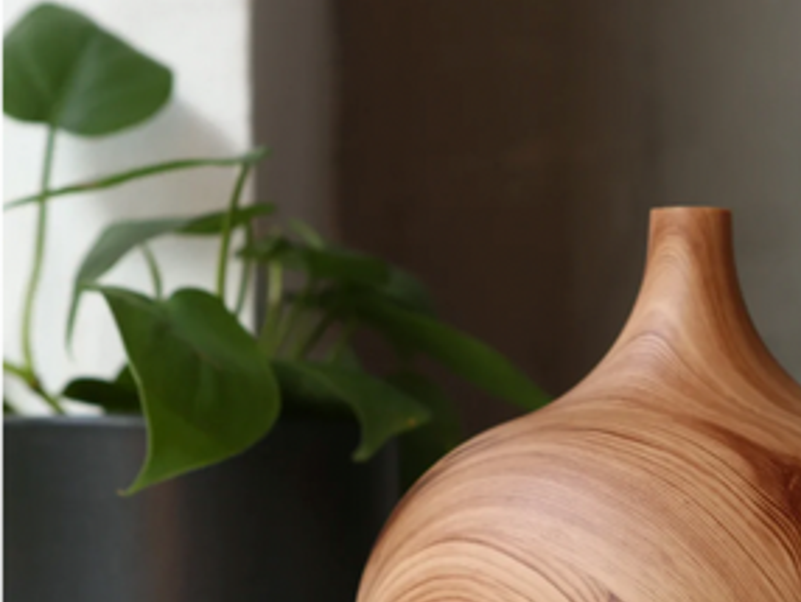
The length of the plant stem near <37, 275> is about 8.3 cm.
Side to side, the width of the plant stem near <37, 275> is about 0.3 cm.
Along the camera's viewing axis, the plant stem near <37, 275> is 90.8 cm out.
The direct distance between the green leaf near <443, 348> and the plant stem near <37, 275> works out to 13.3 cm.
